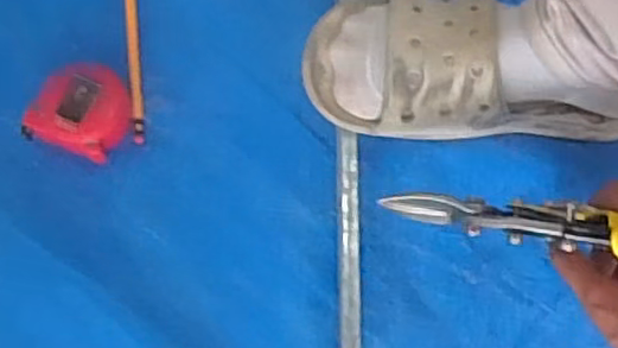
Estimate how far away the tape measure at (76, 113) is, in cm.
51.5
